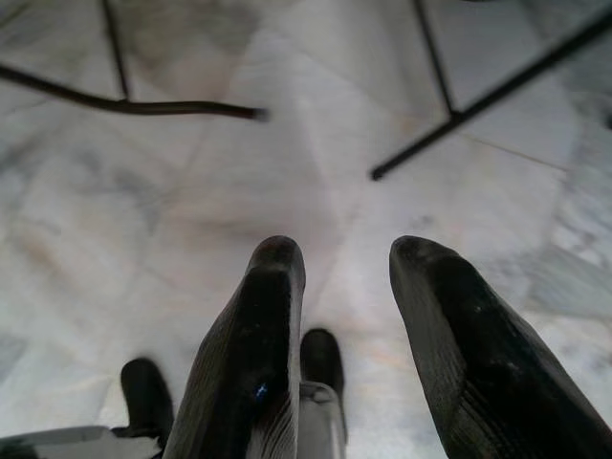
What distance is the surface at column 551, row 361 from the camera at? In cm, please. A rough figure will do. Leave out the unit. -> 6
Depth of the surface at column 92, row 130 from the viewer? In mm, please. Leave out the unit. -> 799
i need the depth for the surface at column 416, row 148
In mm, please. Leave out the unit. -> 572
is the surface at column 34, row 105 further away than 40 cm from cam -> Yes.
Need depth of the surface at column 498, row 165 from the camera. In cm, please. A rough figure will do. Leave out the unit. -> 65
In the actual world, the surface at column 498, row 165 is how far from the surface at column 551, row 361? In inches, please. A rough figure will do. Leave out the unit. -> 26
